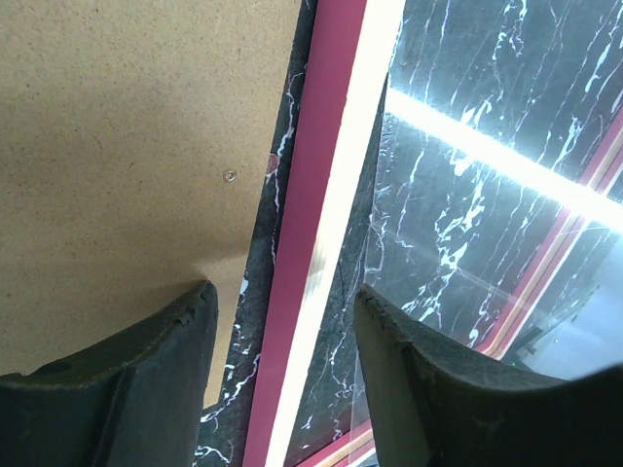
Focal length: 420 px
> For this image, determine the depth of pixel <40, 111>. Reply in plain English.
Maybe 8.6cm.
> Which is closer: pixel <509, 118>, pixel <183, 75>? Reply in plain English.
Looks like pixel <183, 75>.
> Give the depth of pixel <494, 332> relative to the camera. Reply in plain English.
About 46.1cm.
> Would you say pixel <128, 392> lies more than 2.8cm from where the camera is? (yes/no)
yes
